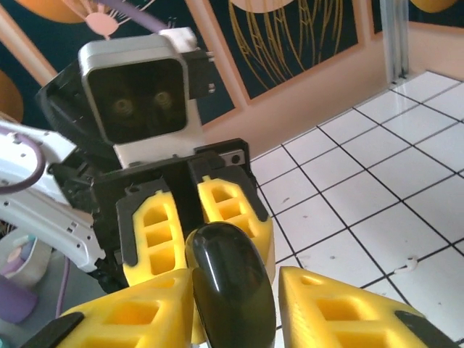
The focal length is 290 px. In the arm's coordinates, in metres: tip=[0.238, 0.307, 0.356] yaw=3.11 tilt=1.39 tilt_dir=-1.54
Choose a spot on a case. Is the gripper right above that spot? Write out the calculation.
Case: pixel (228, 283)
Where the gripper would land: (238, 282)
Offset right in the image ≈ 0.002 m
Offset up in the image ≈ -0.008 m
Image right, in the arm's axes = (cos(yaw), sin(yaw)) = (cos(3.11), sin(3.11)) = (-1.000, 0.032)
Image up, in the arm's axes = (-sin(yaw), cos(yaw)) = (-0.032, -1.000)
Move = offset right × image right + offset up × image up = 0.002 × (-1.000, 0.032) + (-0.008) × (-0.032, -1.000) = (-0.002, 0.008) m
New position = tip + move = (0.238, 0.307) + (-0.002, 0.008) = (0.236, 0.315) m
Distance to move = √((-0.002)² + 0.008²) = 0.008 m
Lined up (within 0.02 m)? 0.008 < 0.02, so yes
